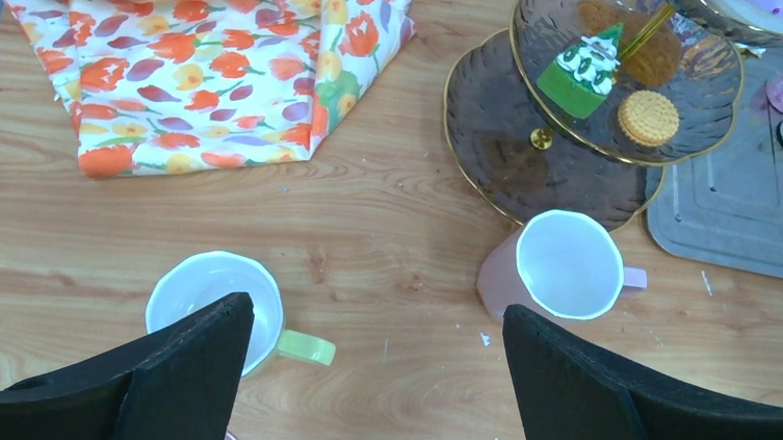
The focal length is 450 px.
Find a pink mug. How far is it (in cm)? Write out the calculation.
Location: (553, 270)
Edge pixels: (491, 314), (612, 239)
Span in pixels = sqrt((612 - 491)**2 + (314 - 239)**2) = 142 px
True span ~ 11.3 cm
Depth = focal length * true span / span in pixels = 450 * 11.3 / 142 = 35.8 cm
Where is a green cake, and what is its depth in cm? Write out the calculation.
Location: (574, 82)
Edge pixels: (556, 103), (619, 40)
Span in pixels = sqrt((619 - 556)**2 + (103 - 40)**2) = 89 px
True span ~ 6.7 cm
Depth = focal length * true span / span in pixels = 450 * 6.7 / 89 = 33.9 cm
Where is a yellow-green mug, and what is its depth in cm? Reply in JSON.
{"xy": [216, 275], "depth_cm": 29.3}
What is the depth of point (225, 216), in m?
0.410
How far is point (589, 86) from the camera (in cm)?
32.5
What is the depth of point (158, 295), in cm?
27.6
